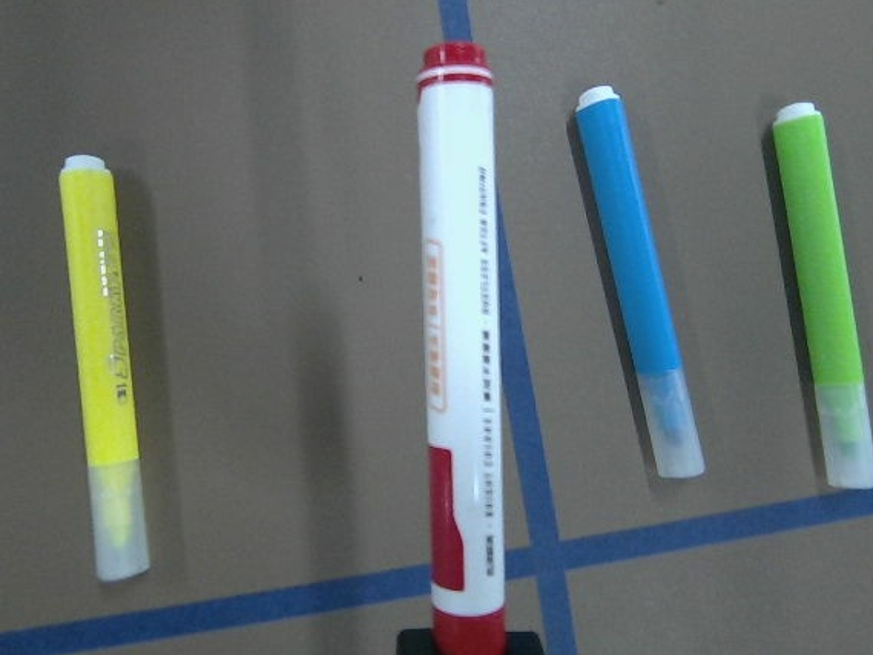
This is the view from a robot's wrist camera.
How far does the lime green marker @ (797,128) extend at its longest?
Approx. 5.8 inches
How much is the width of the blue pen @ (599,115)?
Approx. 0.7 inches
what length is the blue pen @ (599,115)
Approx. 5.9 inches
Could you tell me how far apart the blue pen @ (599,115) and the lime green marker @ (797,128) really are?
Approx. 3.0 inches
